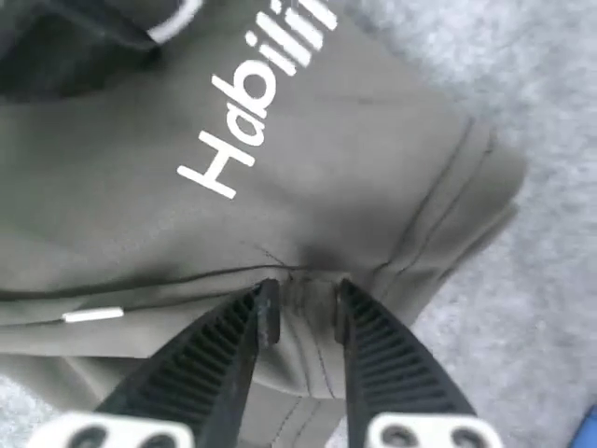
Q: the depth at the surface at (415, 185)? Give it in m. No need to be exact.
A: 0.14 m.
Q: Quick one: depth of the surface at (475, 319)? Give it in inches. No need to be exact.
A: 7 in.
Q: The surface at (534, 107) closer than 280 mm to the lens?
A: Yes.
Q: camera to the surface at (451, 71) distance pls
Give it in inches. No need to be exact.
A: 6 in.
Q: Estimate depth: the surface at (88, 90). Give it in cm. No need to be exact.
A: 13 cm.
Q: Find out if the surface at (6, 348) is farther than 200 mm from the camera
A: No.
